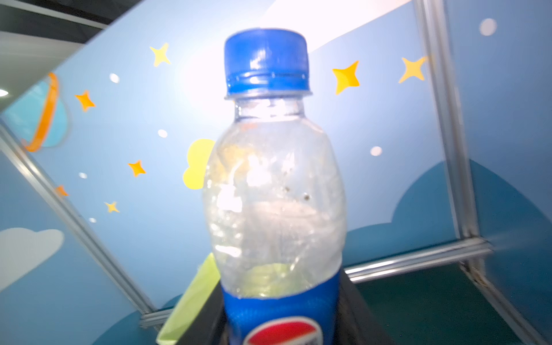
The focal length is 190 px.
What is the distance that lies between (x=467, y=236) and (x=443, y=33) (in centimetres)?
47.7

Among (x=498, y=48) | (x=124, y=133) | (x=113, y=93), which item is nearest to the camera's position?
(x=498, y=48)

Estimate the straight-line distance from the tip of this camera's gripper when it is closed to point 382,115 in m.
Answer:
0.453

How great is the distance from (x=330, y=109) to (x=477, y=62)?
0.270 meters

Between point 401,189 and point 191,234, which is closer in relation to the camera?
point 401,189

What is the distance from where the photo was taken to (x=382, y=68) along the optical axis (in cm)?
41.5

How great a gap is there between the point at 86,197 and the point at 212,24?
2.239 feet

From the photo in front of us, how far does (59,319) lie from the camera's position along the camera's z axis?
61.1 centimetres

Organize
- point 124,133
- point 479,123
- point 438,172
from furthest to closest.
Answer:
point 124,133
point 438,172
point 479,123

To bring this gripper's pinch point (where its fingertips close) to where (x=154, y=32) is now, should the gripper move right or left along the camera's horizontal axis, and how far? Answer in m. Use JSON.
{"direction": "left", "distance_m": 0.290}

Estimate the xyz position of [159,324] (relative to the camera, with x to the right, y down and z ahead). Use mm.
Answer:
(-482, 626, 793)

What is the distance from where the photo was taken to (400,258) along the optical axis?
560 mm

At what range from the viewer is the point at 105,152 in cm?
58.8

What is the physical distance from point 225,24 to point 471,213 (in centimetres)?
72.4

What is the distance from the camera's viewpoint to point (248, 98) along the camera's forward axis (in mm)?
65

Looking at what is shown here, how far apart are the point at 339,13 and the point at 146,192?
0.701m

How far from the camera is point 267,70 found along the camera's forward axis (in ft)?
0.205

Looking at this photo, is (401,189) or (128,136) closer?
(401,189)

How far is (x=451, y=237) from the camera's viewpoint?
0.535m

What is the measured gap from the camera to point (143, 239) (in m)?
0.697

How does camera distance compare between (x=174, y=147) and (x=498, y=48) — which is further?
(x=174, y=147)

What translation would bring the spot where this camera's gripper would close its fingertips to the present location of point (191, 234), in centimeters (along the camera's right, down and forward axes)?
(-29.2, 18.5, 56.9)

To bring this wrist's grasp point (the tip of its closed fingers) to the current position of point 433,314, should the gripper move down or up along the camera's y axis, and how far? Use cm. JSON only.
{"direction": "down", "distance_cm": 31.1}

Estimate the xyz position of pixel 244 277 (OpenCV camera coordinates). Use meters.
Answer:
(-0.010, 0.035, 0.061)

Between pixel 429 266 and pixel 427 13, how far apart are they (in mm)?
577

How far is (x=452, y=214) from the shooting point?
20.01 inches

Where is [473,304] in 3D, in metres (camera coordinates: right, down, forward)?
(0.473, 0.326, 0.469)
